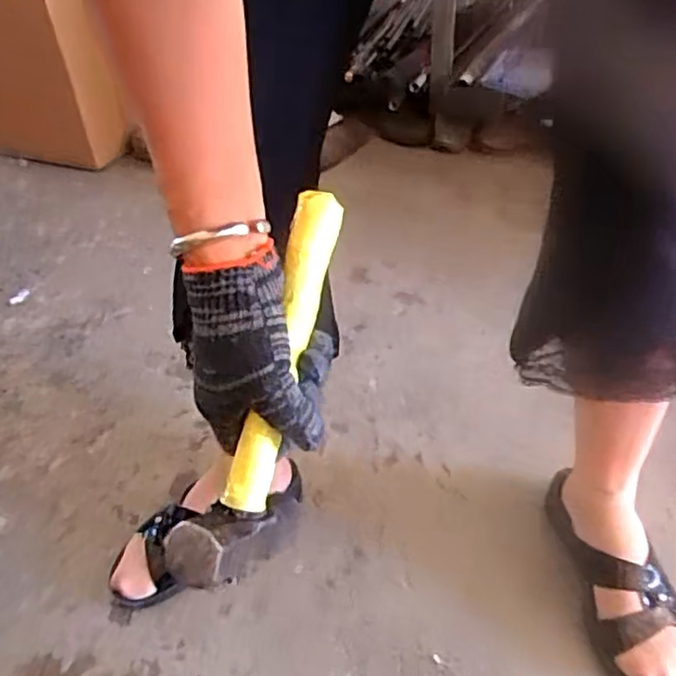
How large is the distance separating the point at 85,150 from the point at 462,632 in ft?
6.391

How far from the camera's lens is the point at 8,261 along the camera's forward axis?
1.231m

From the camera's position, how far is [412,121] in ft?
4.807

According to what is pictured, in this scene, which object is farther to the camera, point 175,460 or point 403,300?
point 403,300

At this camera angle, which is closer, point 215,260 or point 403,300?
point 215,260

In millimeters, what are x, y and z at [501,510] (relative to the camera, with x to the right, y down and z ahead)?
(195, 206, 768)

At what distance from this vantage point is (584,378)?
0.562 meters

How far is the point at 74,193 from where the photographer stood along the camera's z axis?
4.704 feet

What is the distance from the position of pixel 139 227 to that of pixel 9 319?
35.6 cm

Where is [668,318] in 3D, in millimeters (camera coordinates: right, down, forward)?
(268, -16, 523)

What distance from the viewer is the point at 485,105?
142.5 centimetres

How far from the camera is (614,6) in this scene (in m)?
0.476

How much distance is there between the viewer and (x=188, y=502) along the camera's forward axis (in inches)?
27.97

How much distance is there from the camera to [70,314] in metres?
1.089

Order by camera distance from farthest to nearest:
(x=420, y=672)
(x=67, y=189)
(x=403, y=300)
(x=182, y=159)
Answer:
(x=67, y=189) → (x=403, y=300) → (x=420, y=672) → (x=182, y=159)

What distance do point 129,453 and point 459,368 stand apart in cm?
47.4

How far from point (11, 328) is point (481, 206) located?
2.820ft

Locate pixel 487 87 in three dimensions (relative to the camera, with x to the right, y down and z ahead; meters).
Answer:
(0.314, -0.529, 1.359)

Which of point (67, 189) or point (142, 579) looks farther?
point (67, 189)

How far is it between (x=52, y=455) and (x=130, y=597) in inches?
11.06

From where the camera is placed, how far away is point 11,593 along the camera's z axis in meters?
0.708

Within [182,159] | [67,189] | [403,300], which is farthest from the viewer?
[67,189]

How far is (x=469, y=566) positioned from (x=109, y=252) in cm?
91.5
